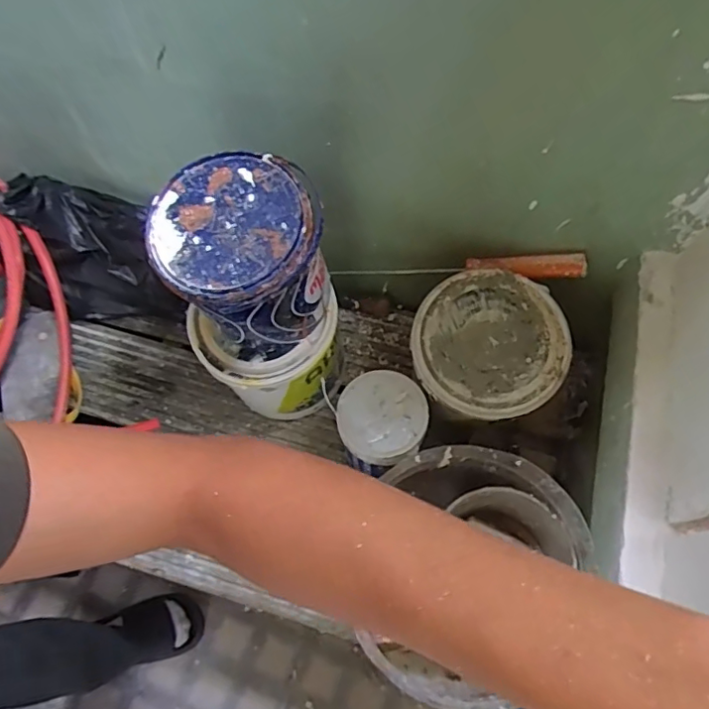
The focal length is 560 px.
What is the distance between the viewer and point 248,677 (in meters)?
1.139

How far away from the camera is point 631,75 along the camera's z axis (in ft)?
1.518

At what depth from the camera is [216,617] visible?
46.54 inches

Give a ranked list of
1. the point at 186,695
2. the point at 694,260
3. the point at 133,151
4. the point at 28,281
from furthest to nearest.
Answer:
the point at 186,695 → the point at 28,281 → the point at 133,151 → the point at 694,260

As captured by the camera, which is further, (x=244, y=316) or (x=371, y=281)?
(x=371, y=281)

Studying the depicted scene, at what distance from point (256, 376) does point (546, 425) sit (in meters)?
0.432

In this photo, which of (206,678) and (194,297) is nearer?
(194,297)

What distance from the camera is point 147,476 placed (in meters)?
0.270

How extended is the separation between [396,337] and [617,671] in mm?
714

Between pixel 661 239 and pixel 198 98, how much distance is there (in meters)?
0.536

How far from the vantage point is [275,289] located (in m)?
0.500

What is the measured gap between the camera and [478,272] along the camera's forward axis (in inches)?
26.95

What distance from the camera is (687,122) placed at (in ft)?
1.581

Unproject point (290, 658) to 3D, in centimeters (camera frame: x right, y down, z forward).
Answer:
(-13.2, 62.5, 116.1)

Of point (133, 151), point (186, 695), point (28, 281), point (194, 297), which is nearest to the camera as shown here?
point (194, 297)

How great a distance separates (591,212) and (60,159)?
703 millimetres

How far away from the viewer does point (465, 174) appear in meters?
0.616

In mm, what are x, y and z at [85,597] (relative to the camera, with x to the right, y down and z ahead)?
(-565, 510, 1188)

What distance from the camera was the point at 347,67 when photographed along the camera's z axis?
556 mm

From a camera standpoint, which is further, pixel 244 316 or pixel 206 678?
pixel 206 678

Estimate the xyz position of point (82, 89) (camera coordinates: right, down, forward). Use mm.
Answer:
(-331, -323, 681)

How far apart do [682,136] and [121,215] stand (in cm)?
67.6

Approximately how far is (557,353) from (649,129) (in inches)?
9.87
